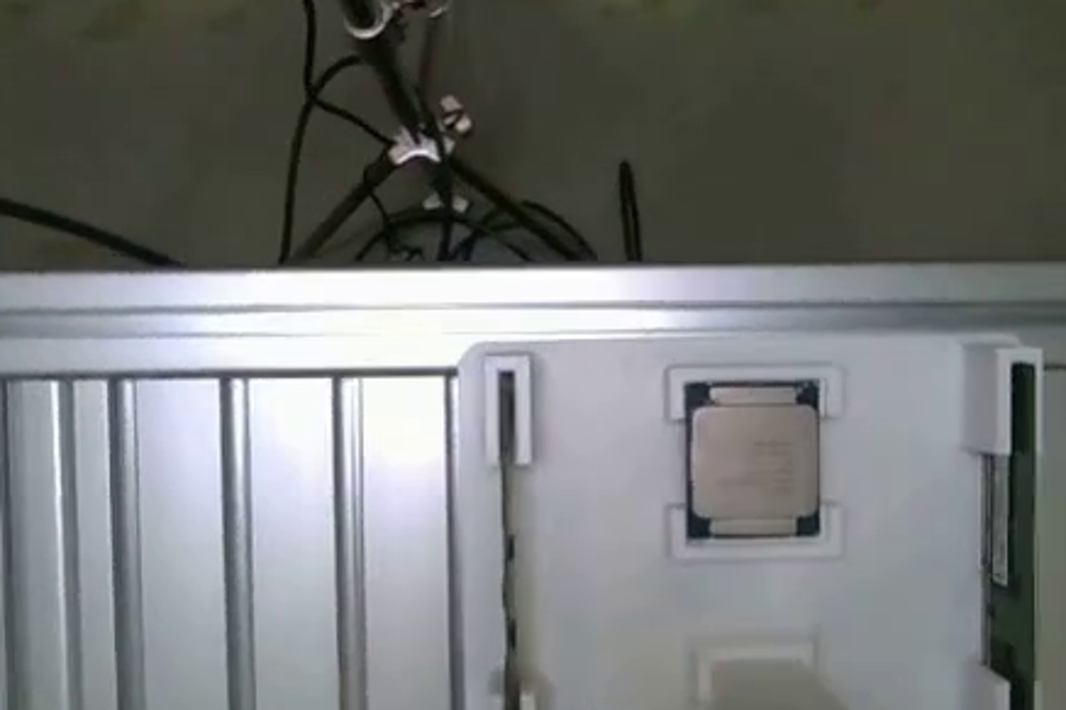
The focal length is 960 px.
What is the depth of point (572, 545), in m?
0.33
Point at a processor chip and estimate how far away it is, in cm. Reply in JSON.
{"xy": [754, 433], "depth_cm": 31.7}
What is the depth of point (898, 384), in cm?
33.1
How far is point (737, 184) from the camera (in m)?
1.18
